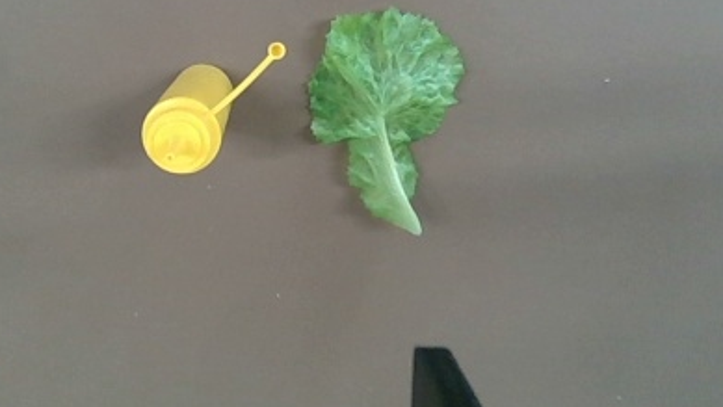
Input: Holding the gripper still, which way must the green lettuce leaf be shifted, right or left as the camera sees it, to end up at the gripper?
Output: left
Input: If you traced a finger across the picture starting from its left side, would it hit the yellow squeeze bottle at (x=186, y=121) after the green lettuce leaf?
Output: no
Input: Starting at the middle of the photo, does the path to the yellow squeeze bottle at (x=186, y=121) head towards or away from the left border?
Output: towards
